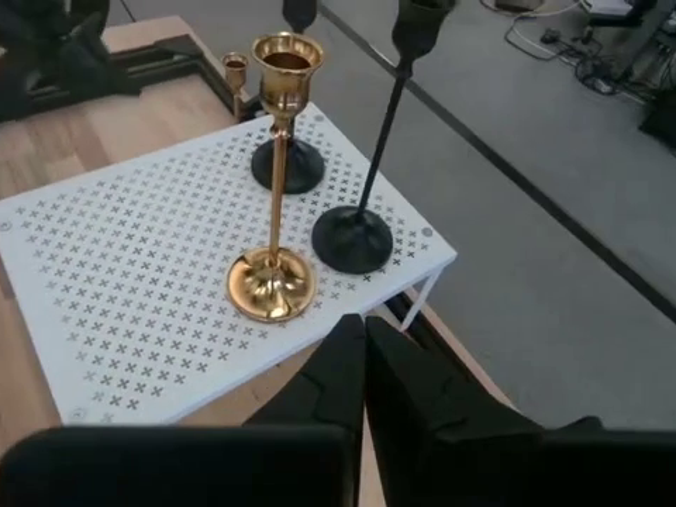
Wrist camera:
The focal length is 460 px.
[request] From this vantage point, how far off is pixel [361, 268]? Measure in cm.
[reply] 37.1cm.
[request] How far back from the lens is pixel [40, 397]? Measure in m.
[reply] 0.421m.
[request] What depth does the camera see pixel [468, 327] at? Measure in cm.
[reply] 152.6cm.
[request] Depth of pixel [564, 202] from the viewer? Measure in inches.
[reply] 78.1in.
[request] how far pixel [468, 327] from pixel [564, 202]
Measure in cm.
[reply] 84.1cm.
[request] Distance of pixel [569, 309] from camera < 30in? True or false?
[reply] False.
